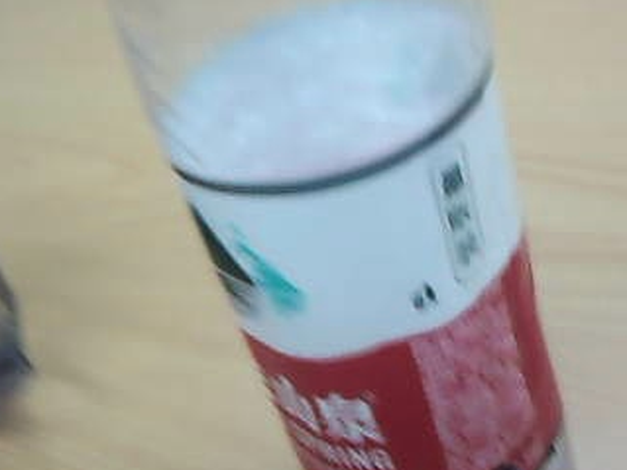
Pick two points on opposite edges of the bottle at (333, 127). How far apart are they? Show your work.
Real size ≈ 5.6 cm
Endpoints: (175, 170), (494, 84)
Apparent size = sqrt((494 - 175)^2 + (170 - 84)^2) = 330 px
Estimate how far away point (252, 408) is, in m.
0.28
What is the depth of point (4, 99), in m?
0.55
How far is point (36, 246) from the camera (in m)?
0.40
